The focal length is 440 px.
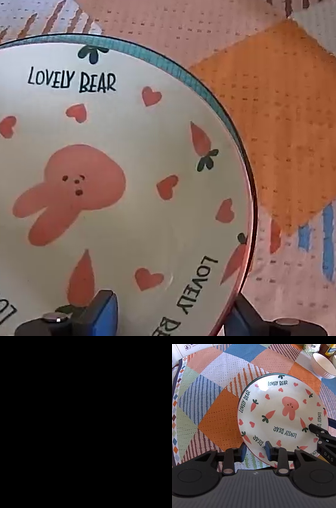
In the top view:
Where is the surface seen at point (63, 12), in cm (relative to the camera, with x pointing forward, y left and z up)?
(32.1, 7.9, 12.0)

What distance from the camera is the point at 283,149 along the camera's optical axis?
251 mm

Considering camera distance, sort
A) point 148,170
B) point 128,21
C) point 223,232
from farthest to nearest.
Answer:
point 128,21 → point 148,170 → point 223,232

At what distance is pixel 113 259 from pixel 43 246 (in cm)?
3.0

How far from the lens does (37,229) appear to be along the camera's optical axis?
0.179 m

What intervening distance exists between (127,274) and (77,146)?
0.062 meters

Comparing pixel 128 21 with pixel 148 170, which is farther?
pixel 128 21

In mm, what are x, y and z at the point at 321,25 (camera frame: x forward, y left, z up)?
(316, -117, 111)

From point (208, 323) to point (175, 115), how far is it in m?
0.091

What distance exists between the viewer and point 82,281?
0.557ft

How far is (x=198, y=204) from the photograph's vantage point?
170mm

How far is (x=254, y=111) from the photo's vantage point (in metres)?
0.265

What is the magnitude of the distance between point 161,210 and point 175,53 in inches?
5.90

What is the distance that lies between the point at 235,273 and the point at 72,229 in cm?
7.4

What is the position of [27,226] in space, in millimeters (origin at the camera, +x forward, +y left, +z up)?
(179, 59, -24)

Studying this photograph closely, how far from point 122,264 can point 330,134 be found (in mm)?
156

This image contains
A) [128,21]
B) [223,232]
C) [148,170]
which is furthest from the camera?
[128,21]

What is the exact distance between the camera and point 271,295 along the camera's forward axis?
204mm

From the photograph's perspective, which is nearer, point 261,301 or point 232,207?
point 232,207

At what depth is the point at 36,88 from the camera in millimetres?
205

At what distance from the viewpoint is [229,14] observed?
0.319 meters

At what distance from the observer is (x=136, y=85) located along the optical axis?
0.197 metres

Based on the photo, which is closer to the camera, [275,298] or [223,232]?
[223,232]
